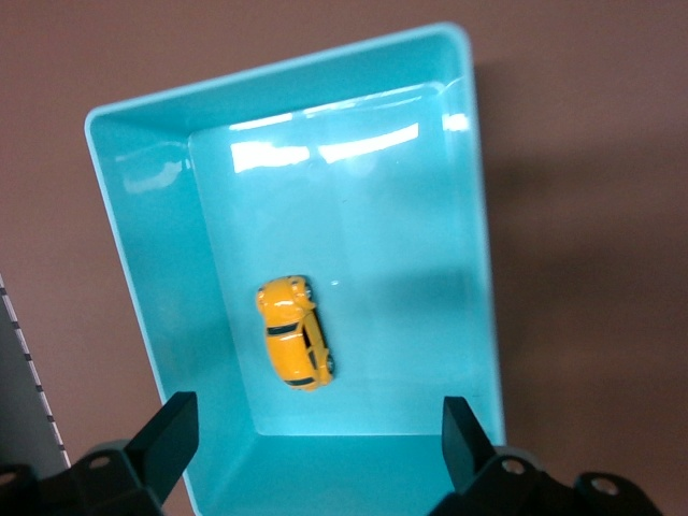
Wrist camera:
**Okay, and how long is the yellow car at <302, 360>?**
Around 102mm.

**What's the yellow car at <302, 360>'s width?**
Around 47mm.

